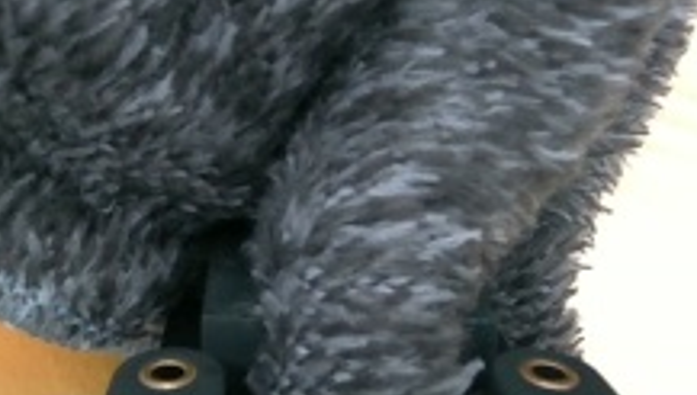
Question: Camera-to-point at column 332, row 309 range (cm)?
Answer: Around 7.2 cm

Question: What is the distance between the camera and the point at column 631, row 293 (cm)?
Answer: Around 18.9 cm

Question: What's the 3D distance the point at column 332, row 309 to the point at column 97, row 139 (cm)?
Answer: Around 3.1 cm

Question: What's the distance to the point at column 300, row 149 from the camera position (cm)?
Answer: Around 7.9 cm

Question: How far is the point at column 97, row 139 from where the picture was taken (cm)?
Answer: Around 7.3 cm

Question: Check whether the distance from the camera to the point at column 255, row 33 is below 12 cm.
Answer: Yep

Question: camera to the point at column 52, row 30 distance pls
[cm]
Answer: Around 7.9 cm

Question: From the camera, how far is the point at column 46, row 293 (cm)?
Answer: Around 8.0 cm

